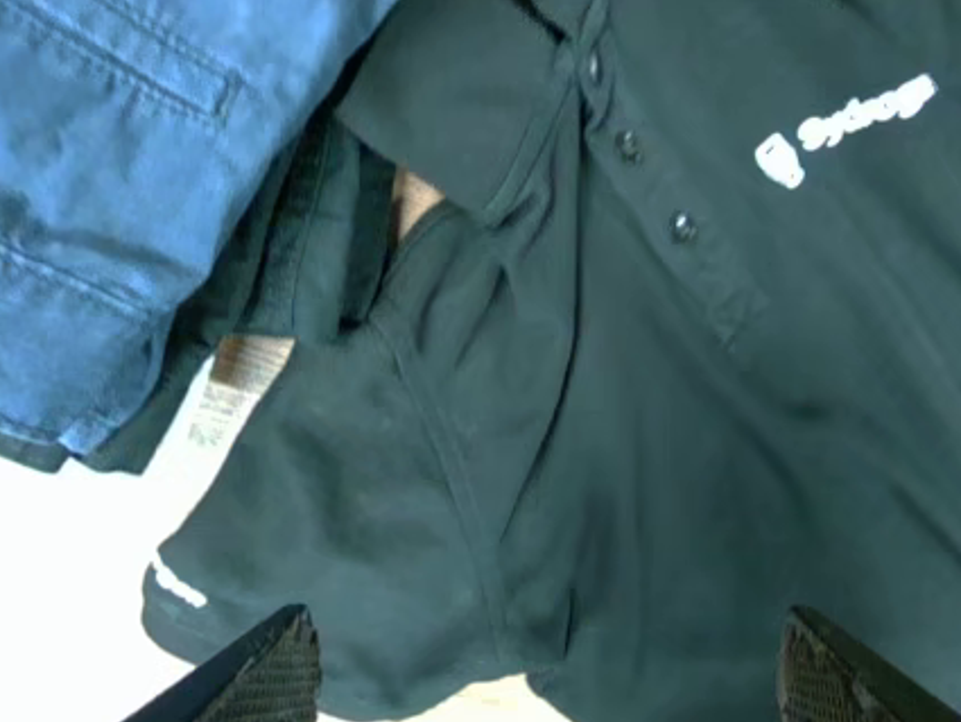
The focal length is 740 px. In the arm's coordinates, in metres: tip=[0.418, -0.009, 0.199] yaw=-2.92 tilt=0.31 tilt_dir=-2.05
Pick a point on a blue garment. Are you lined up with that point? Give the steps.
Blue garment: at (68, 107)
Where the gripper would land: (450, 358)
Error right in the image: about -0.096 m
Error up in the image: about 0.079 m
Image right, in the arm's axes = (cos(yaw), sin(yaw)) = (cos(-2.92), sin(-2.92)) = (-0.976, -0.220)
Image up, in the arm's axes = (-sin(yaw), cos(yaw)) = (0.220, -0.976)
Move = error right * image right + error up * image up = -0.096 * (-0.976, -0.220) + 0.079 * (0.220, -0.976) = (0.111, -0.056) m
Target = tip + move = (0.418, -0.009) + (0.111, -0.056) = (0.529, -0.065) m
Length of the move = sqrt(0.111^2 + (-0.056)^2) = 0.124 m
Lined up (within 0.02 m)? 0.124 >= 0.02, so no
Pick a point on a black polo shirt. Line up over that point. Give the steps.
Black polo shirt: at (788, 356)
Where the gripper would land: (450, 358)
Error right in the image: about 0.146 m
Error up in the image: about -0.005 m
Image right, in the arm's axes = (cos(yaw), sin(yaw)) = (cos(-2.92), sin(-2.92)) = (-0.976, -0.220)
Image up, in the arm's axes = (-sin(yaw), cos(yaw)) = (0.220, -0.976)
Move = error right * image right + error up * image up = 0.146 * (-0.976, -0.220) + (-0.005) * (0.220, -0.976) = (-0.144, -0.027) m
Target = tip + move = (0.418, -0.009) + (-0.144, -0.027) = (0.274, -0.036) m
Length of the move = sqrt((-0.144)^2 + (-0.027)^2) = 0.147 m
Lined up before the move (within 0.02 m)? 0.147 >= 0.02, so no
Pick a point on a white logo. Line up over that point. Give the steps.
White logo: at (903, 100)
Where the gripper would land: (450, 358)
Error right in the image: about 0.183 m
Error up in the image: about 0.100 m
Image right, in the arm's axes = (cos(yaw), sin(yaw)) = (cos(-2.92), sin(-2.92)) = (-0.976, -0.220)
Image up, in the arm's axes = (-sin(yaw), cos(yaw)) = (0.220, -0.976)
Move = error right * image right + error up * image up = 0.183 * (-0.976, -0.220) + 0.100 * (0.220, -0.976) = (-0.157, -0.138) m
Target = tip + move = (0.418, -0.009) + (-0.157, -0.138) = (0.261, -0.147) m
Length of the move = sqrt((-0.157)^2 + (-0.138)^2) = 0.209 m
Lined up before the move (within 0.02 m)? 0.209 >= 0.02, so no
